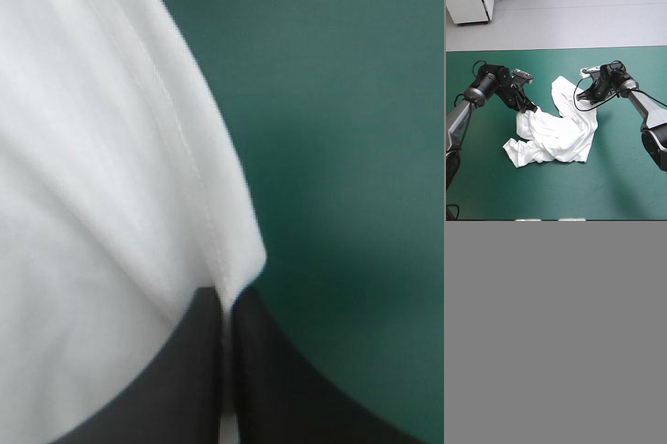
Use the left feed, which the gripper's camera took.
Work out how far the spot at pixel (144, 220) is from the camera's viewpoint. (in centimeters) Relative to the camera, the spot at pixel (144, 220) sits at a depth of 12.9 centimeters.
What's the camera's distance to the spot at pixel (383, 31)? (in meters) Relative to the camera, the spot at pixel (383, 31) sits at a depth of 0.120 meters.
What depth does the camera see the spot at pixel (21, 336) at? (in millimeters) The z-distance from the camera to the spot at pixel (21, 336) is 150 millimeters.
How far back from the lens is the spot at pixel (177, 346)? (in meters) The camera is separated from the spot at pixel (177, 346) by 0.090 meters.
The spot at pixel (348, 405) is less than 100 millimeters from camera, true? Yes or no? Yes.
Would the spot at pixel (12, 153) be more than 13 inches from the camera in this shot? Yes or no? No.
